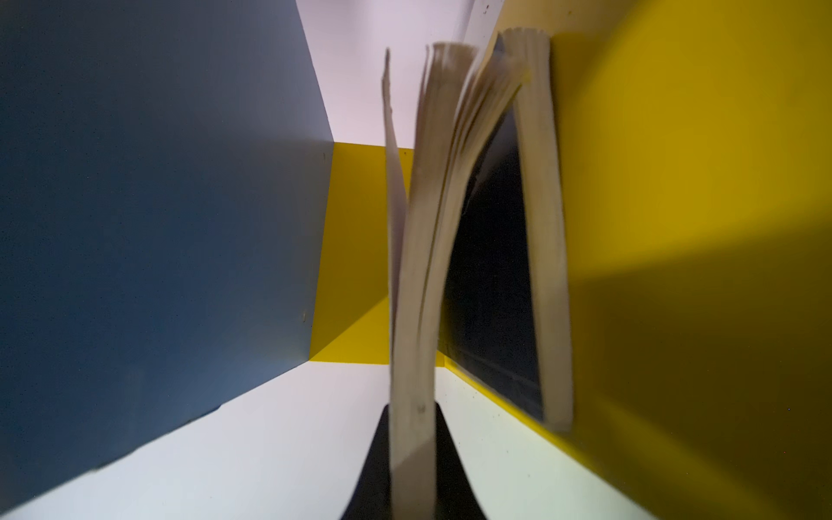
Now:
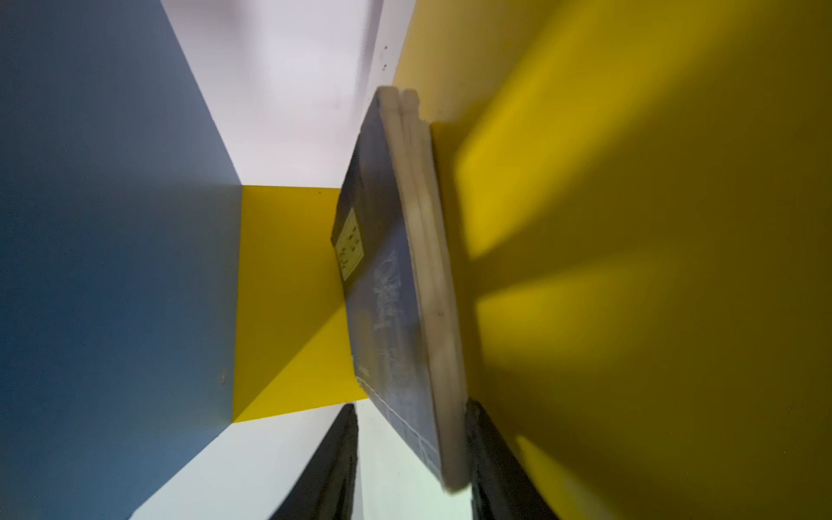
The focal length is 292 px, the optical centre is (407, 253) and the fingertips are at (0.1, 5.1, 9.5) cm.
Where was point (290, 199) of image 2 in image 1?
[376, 159]
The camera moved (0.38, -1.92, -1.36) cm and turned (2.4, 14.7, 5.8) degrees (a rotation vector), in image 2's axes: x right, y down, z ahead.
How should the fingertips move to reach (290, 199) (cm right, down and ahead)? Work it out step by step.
In image 1: (376, 159)
Lens distortion: small, but non-square pixels can throw off triangulation
Depth ≈ 29.9 cm
Right of the camera ≈ -12.0 cm
Down from the camera ≈ -5.2 cm
From the fingertips = (right, down, depth) - fingertips = (-12.0, -5.2, 29.9) - (0.1, 5.1, 9.5) = (-12.1, -10.3, 20.4) cm
Would the fingertips close on that exact spot? no
